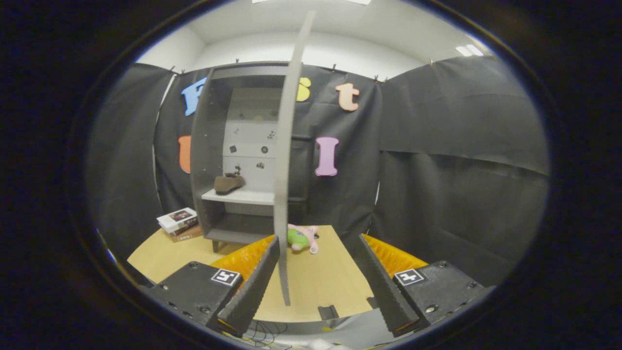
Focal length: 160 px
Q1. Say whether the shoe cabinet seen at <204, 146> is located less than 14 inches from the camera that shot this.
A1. No.

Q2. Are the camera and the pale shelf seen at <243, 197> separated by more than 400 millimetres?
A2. Yes.

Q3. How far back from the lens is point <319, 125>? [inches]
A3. 41.4 inches.

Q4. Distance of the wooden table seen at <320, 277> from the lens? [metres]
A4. 0.526 metres.

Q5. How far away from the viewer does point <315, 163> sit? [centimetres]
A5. 110.5 centimetres.

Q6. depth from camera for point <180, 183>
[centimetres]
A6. 84.4 centimetres.

